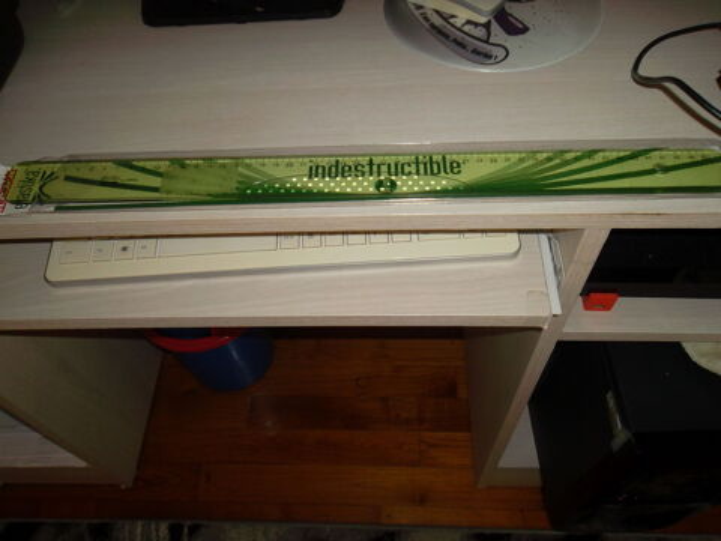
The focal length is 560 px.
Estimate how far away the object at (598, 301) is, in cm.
52.4
